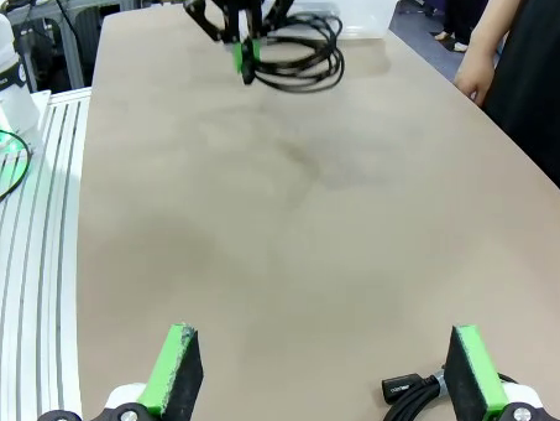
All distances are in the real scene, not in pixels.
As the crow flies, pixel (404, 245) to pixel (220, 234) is 18.9 centimetres.
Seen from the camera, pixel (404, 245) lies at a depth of 44.8 centimetres.
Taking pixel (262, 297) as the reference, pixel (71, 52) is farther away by 135.0 centimetres.
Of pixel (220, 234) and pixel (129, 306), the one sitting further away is pixel (220, 234).
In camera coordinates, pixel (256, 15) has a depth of 47.0 centimetres.
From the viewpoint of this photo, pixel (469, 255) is 43.9 centimetres away.
